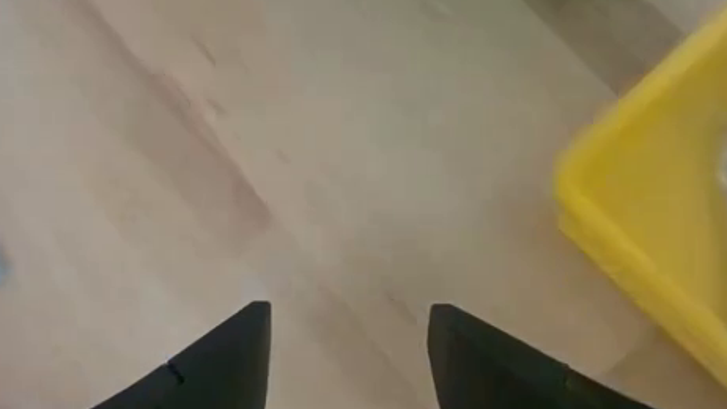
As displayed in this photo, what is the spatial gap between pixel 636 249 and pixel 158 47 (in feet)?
0.545

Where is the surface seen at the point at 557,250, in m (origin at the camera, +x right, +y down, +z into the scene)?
(0.061, 0.015, 0.166)

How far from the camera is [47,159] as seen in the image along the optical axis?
182 mm

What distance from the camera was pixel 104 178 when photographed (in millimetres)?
179

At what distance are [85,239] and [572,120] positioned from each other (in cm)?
17.3

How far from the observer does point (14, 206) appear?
18.0 cm

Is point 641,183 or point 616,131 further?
point 641,183

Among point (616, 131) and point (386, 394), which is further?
point (386, 394)

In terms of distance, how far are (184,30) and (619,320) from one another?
17.7cm

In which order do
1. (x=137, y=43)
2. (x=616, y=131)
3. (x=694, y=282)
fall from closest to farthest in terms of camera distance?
1. (x=616, y=131)
2. (x=694, y=282)
3. (x=137, y=43)

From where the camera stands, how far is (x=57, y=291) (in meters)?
0.175

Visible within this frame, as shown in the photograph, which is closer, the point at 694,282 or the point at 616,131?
the point at 616,131

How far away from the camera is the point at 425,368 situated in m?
0.164

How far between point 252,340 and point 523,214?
0.112m

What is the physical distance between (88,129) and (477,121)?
14.0 cm

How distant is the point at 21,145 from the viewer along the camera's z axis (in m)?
0.183

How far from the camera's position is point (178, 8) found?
0.611ft

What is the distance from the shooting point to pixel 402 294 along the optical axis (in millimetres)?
167

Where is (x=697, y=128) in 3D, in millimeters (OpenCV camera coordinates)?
(100, -23, 164)

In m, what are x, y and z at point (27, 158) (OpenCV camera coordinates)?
(-0.128, -0.018, 0.182)

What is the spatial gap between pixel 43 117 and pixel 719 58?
229mm

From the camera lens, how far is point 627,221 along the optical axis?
0.534ft

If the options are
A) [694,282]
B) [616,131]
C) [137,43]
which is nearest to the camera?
[616,131]
